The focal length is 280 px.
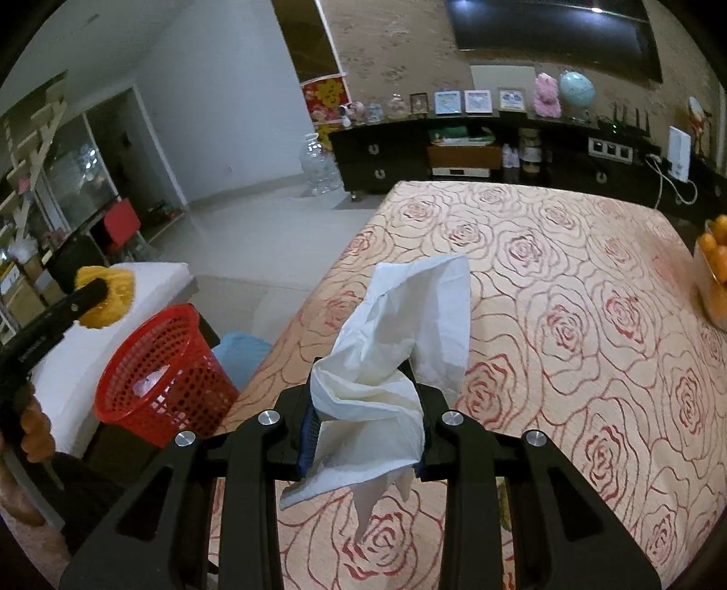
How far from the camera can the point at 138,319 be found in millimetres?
477

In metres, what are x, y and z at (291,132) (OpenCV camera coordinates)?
(-0.549, -1.308, 1.872)

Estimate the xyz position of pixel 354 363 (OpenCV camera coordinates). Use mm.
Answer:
(-2, 23, 99)

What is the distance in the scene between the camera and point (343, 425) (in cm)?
8.4

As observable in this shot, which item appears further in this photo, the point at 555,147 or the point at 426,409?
the point at 555,147

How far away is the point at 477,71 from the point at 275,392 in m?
1.724

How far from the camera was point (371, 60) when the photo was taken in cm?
125.8

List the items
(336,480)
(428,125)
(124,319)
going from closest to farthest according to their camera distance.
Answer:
(336,480), (124,319), (428,125)

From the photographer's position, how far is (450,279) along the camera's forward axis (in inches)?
6.02

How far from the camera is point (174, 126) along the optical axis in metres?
2.220

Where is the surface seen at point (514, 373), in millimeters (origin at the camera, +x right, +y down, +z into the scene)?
(142, 69, 226)

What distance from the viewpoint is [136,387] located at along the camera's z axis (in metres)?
0.318

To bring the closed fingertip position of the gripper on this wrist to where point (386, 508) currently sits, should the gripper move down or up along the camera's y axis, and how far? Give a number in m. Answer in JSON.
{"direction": "down", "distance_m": 0.123}

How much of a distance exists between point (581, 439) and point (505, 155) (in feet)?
4.748

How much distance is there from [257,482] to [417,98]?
1.470 m

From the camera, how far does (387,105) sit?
47.08 inches

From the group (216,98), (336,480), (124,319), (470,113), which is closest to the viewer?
(336,480)

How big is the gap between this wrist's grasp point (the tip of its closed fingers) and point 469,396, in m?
0.142

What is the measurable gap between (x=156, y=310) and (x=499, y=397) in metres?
0.663

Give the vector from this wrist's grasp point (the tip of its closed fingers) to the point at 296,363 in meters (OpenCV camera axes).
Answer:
(-0.073, 0.035, 0.171)

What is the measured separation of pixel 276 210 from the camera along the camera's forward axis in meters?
1.879

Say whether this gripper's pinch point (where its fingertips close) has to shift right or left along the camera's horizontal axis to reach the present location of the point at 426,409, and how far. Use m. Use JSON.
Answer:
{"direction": "right", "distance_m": 0.020}

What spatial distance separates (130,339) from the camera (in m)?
0.331

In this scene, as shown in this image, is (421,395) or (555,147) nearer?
(421,395)

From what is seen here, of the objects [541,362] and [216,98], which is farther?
[216,98]

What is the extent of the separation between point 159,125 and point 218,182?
4.210 ft

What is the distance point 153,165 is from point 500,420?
4.425 meters
